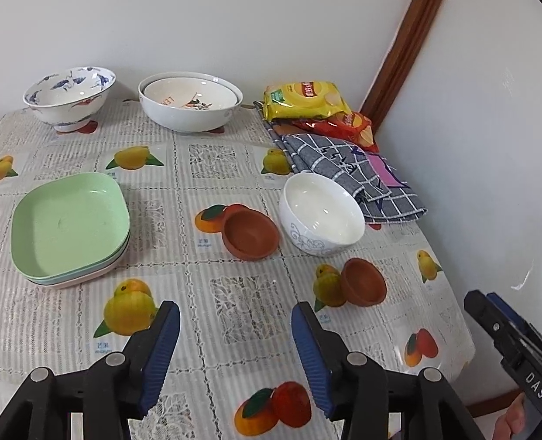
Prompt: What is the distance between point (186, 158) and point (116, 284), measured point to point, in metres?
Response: Approximately 0.232 m

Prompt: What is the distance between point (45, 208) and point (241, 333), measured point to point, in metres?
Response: Approximately 0.282 m

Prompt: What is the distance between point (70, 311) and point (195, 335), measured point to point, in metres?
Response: Approximately 0.134 m

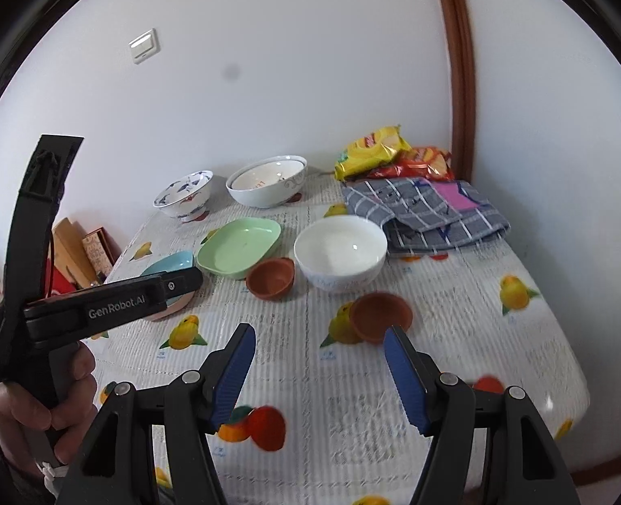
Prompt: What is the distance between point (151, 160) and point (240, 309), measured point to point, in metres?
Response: Approximately 0.602 m

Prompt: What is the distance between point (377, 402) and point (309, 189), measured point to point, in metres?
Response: Approximately 0.486 m

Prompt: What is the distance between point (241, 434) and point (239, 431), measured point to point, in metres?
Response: Approximately 0.004 m

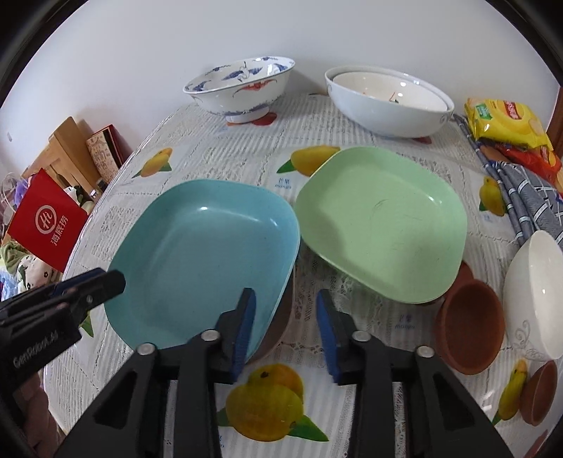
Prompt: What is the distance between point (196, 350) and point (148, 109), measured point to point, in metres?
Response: Approximately 0.624 m

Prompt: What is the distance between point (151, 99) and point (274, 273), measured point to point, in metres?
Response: Approximately 0.569 m

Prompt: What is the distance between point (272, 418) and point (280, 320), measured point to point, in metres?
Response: Approximately 0.076 m

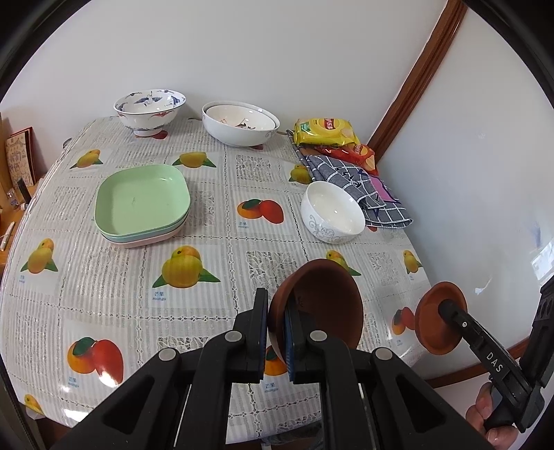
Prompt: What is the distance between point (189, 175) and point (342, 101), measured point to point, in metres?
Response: Approximately 0.548 m

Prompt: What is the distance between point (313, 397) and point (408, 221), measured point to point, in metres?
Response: Approximately 0.465 m

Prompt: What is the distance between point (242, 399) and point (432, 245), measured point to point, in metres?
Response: Approximately 0.654 m

